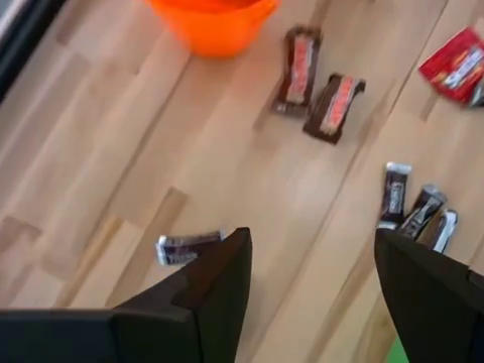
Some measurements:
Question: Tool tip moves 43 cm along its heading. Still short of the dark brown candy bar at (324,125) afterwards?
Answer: no

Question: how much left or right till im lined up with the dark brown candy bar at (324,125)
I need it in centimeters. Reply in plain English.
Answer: To be in line with the dark brown candy bar at (324,125), the fingertips should slide 3.1 cm right.

